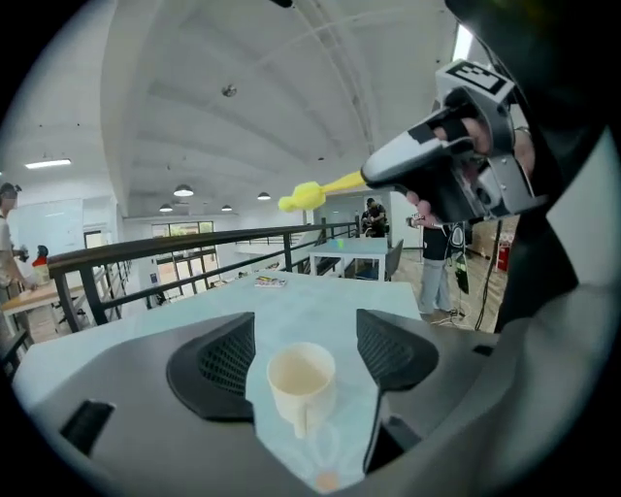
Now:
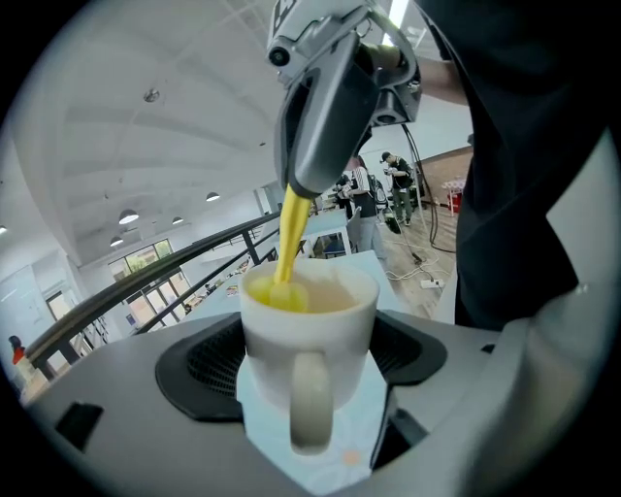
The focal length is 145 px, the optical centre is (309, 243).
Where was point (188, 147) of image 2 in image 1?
[253, 145]
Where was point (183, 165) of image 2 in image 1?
[245, 161]
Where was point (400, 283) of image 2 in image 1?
hidden
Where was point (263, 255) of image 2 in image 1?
[295, 261]
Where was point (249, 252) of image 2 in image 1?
[284, 254]
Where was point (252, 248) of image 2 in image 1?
[288, 251]
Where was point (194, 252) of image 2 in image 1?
[233, 238]
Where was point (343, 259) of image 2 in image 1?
[374, 283]
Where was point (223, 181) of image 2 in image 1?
[277, 184]
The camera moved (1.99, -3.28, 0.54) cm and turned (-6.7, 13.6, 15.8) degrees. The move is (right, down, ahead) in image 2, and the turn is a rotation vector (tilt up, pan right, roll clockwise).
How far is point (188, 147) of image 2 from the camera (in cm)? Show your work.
Same point in image 1: (253, 145)
Lens distortion: too large to triangulate
Estimated depth: about 289.0 cm
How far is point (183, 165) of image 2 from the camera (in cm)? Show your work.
Same point in image 1: (245, 161)
Lens distortion: too large to triangulate
Estimated depth: about 347.2 cm
